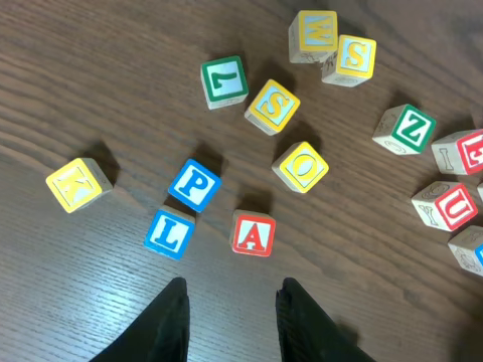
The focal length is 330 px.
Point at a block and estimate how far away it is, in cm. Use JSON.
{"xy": [79, 184], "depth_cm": 23.4}
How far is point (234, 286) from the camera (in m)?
0.28
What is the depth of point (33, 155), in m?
0.26
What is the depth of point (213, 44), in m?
0.27
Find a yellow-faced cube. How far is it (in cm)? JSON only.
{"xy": [301, 167], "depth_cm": 24.9}
